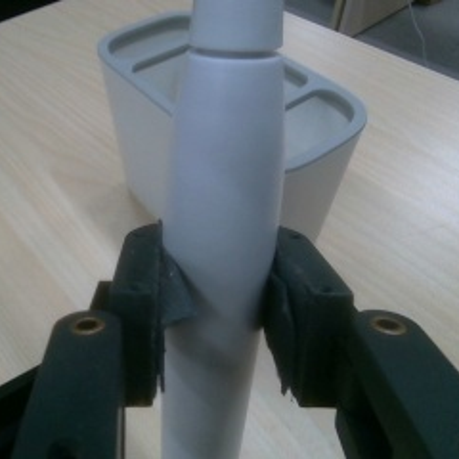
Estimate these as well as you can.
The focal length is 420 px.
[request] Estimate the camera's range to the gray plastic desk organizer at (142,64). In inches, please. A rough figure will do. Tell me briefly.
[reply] 9 inches or so.
